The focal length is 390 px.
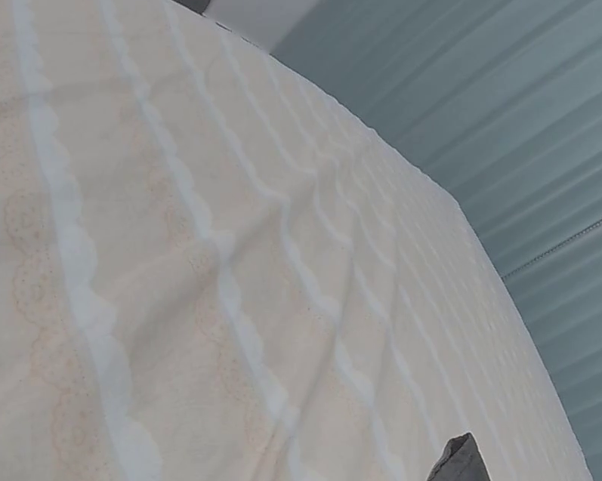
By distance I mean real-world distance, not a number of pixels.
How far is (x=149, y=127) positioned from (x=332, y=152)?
11.05 inches

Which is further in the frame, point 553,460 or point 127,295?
point 553,460

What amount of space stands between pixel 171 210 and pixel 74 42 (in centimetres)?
15.3

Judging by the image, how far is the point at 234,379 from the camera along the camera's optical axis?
16.4 cm

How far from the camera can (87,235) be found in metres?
0.155

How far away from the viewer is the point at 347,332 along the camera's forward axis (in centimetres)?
25.9

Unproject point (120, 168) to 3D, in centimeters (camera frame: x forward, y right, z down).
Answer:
(19.7, -9.0, -4.1)

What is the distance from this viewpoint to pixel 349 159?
20.82 inches

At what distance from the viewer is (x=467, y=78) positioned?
5.480 ft

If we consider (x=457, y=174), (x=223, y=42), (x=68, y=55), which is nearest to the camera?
(x=68, y=55)

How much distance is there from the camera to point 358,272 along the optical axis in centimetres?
33.0

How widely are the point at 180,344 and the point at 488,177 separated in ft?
5.423

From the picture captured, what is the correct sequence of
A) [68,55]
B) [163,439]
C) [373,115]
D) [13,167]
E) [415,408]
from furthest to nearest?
[373,115], [415,408], [68,55], [13,167], [163,439]

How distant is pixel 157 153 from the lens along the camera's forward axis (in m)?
0.229

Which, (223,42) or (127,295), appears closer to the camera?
(127,295)

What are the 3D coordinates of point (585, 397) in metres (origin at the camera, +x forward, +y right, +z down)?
(1.209, 1.097, 0.520)

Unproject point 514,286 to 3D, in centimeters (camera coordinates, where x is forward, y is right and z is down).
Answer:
(143.1, 83.4, 13.9)

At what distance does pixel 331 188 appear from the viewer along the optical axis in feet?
1.334

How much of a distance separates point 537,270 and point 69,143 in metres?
1.590

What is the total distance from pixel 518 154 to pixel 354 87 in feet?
2.889

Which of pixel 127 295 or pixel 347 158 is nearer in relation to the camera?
pixel 127 295

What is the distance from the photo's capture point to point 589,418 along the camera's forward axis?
3.883 ft

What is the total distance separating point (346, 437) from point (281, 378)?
0.051 metres
